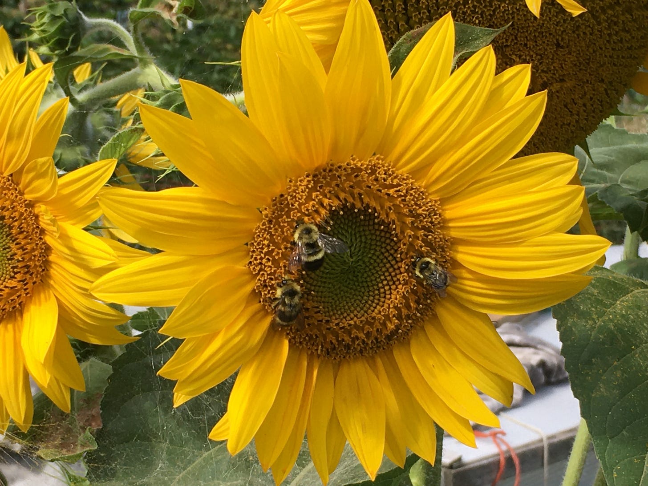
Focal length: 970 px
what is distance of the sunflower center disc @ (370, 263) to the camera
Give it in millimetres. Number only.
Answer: 301
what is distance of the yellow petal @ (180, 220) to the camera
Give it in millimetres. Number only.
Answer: 261
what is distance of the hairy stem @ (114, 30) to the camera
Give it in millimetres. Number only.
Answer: 337
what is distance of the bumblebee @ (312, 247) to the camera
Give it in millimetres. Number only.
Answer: 282
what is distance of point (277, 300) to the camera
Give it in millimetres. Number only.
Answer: 282
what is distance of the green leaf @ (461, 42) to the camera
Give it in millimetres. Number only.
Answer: 277
